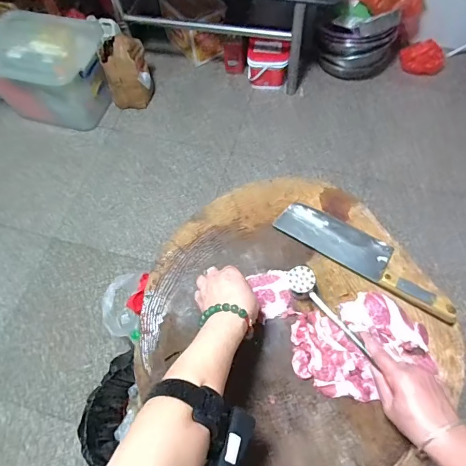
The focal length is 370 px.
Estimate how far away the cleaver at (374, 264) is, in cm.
58.3
